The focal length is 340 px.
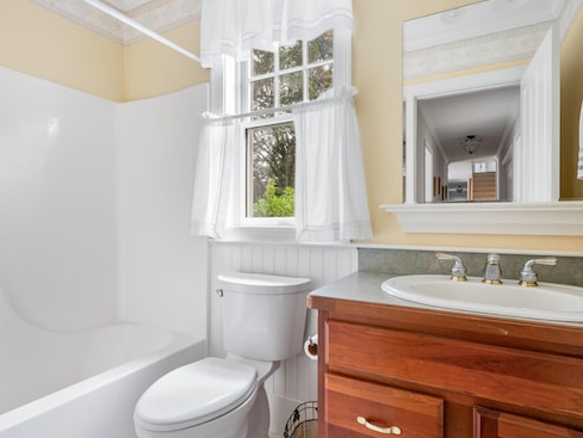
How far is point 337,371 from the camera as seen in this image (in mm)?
1028

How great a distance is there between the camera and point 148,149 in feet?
7.08

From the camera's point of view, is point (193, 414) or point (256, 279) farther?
point (256, 279)

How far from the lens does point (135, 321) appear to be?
7.35 feet

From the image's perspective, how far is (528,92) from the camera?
1.27 m

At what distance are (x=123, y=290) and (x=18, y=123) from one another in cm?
117

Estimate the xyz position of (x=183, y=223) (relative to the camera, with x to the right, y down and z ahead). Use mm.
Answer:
(-657, 28, 2034)

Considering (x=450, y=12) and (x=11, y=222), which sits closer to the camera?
(x=450, y=12)

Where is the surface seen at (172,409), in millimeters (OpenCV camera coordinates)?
(-411, 655, 1161)

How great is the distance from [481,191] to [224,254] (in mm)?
1280

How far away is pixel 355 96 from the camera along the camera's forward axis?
1562 mm

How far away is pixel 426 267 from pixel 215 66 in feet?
4.99

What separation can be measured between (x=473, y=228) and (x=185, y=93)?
1689mm

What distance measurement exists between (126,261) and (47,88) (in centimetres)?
114

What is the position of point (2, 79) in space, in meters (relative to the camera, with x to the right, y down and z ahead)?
(-1.51, -0.73, 1.74)

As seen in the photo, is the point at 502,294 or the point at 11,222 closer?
the point at 502,294

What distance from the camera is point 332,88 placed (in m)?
1.55

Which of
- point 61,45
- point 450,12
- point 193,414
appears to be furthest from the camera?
point 61,45

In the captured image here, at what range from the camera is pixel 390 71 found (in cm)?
150

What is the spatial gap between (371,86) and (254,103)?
2.33ft

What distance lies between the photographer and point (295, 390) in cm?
169

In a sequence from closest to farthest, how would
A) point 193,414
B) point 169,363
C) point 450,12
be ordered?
point 193,414
point 450,12
point 169,363

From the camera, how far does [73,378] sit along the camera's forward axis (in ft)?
6.41
